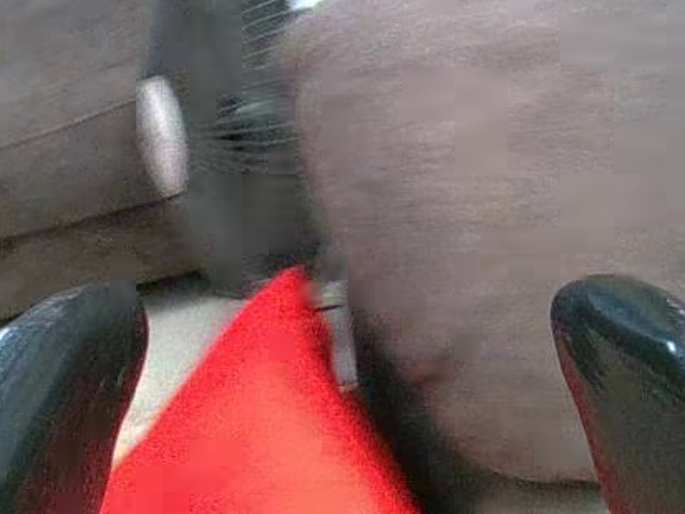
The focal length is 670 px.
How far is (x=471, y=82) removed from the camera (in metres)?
0.26

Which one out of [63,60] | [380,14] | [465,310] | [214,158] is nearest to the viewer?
[465,310]

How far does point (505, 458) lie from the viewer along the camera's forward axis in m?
0.26

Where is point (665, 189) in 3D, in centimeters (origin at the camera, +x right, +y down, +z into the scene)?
(11.4, -2.4, 24.4)

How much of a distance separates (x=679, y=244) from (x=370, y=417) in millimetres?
160

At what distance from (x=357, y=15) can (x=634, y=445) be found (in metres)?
0.26

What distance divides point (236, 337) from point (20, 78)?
0.46 metres

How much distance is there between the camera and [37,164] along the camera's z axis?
70.9cm

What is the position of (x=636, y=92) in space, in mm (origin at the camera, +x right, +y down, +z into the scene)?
(109, -62, 257)

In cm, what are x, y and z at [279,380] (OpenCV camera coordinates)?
(-3.3, 6.4, 34.8)

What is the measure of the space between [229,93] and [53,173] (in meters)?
0.28

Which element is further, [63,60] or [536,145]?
[63,60]

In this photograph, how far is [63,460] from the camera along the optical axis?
6.9cm

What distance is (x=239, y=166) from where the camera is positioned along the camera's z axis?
1.778 ft

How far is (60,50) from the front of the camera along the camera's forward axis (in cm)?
70.3

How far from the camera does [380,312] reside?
272 millimetres

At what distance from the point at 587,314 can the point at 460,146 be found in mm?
163

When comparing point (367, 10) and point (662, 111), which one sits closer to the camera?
point (662, 111)

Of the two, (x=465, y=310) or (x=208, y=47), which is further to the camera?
(x=208, y=47)

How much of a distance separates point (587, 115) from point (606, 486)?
0.606 ft

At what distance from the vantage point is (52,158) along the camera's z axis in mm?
711

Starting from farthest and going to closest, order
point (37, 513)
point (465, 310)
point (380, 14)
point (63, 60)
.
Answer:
point (63, 60) > point (380, 14) > point (465, 310) > point (37, 513)

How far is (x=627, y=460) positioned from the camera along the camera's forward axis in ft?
0.28
